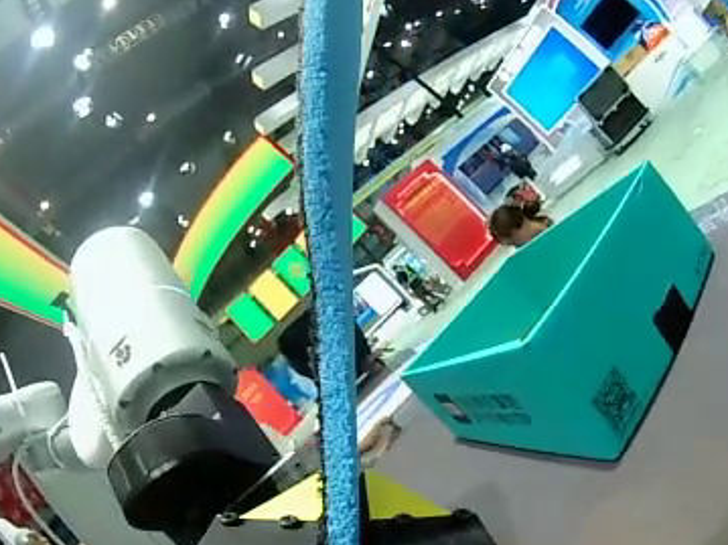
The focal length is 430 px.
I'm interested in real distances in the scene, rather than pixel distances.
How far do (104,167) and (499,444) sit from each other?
7.055m

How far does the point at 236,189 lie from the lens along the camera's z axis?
25.135 feet

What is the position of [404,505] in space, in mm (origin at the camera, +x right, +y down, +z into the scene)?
(10, 53, 88)

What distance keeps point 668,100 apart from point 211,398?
692.7 centimetres

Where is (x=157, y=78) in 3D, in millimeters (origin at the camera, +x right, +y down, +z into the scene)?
(-3015, -2996, 5437)

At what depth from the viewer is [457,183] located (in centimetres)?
799.1

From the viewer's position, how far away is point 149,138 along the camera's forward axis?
6.103 metres

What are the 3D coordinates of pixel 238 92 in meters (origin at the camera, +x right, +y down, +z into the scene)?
(-2.146, -3.210, 6.862)

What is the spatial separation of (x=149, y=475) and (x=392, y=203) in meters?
7.994

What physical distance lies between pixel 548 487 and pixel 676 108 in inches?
241.42

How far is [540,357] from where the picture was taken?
0.992ft

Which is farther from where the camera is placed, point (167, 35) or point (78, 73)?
point (167, 35)

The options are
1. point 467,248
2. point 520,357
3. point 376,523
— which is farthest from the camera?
point 467,248

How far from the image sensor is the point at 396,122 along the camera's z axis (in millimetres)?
8714

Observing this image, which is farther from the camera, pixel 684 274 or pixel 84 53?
pixel 84 53

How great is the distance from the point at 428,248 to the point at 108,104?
5921 mm

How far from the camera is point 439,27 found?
27.077 ft

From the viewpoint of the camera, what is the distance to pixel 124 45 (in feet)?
15.358

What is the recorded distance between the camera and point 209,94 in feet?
21.071

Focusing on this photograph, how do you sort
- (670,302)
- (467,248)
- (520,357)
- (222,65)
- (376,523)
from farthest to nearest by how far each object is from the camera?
1. (467,248)
2. (222,65)
3. (670,302)
4. (520,357)
5. (376,523)

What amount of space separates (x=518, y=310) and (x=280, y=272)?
288.65 inches

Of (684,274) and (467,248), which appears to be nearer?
(684,274)

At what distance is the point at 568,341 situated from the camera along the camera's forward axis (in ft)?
1.010
